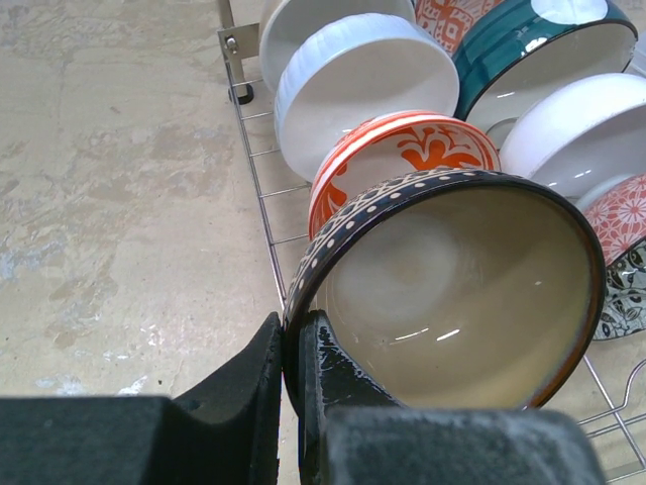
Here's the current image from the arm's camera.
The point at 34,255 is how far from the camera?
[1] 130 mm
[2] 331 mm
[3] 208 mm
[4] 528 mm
2
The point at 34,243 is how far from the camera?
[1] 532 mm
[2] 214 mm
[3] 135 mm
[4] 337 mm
4
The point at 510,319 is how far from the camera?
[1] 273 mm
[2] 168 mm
2
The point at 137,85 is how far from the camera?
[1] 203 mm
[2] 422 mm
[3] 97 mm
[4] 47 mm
2
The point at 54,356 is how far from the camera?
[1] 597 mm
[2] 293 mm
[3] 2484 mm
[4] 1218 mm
2
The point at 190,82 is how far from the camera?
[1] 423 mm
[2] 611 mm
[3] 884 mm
1
